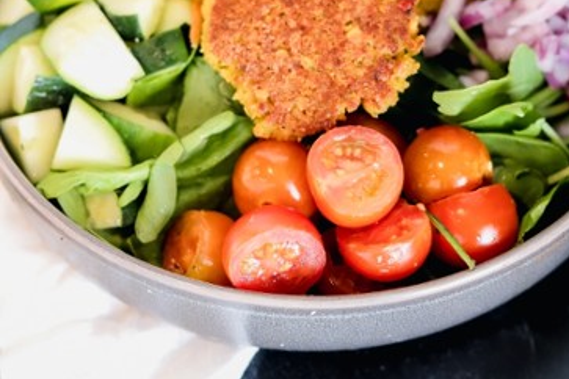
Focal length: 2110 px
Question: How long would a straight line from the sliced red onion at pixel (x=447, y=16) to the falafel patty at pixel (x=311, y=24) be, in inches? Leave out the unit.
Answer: 1.8

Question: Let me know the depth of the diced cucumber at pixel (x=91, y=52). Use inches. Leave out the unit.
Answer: 24.2

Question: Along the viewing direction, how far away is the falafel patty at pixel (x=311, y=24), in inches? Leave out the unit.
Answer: 24.2

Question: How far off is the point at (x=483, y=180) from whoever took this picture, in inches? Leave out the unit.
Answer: 23.9

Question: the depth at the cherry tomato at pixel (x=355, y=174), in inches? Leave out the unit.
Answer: 23.0

